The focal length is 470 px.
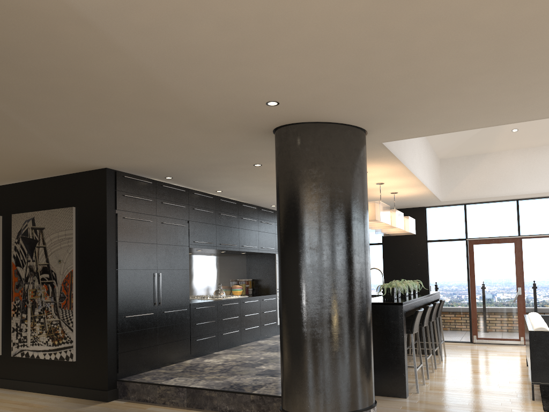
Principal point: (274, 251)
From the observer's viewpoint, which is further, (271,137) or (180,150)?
(180,150)

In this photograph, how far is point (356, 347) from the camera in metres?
4.13

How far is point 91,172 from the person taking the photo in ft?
18.7

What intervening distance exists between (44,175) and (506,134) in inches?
285

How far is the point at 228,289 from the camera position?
916cm

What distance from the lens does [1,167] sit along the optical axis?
5463mm

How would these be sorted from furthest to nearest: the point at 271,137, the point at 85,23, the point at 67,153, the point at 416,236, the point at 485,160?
the point at 416,236, the point at 485,160, the point at 67,153, the point at 271,137, the point at 85,23

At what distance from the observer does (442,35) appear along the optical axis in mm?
2671

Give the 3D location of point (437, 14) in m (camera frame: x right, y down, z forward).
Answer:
(0.85, -1.23, 2.45)

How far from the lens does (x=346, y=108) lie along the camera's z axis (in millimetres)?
3800

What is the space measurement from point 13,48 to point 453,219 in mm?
8488

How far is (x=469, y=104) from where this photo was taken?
378cm

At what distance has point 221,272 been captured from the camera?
8950mm

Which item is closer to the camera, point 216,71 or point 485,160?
point 216,71

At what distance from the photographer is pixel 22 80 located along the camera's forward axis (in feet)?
10.3

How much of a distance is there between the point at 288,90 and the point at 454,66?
1.12 metres

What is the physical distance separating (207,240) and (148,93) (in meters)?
4.11

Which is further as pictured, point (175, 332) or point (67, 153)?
point (175, 332)

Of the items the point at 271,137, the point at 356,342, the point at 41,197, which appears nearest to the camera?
the point at 356,342

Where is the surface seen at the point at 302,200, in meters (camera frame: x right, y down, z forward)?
(0.24, -0.44, 4.11)

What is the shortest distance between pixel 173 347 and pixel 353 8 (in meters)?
5.20

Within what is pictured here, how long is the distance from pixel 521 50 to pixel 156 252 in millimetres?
4769

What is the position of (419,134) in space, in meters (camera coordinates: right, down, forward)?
(1.41, -1.13, 4.59)
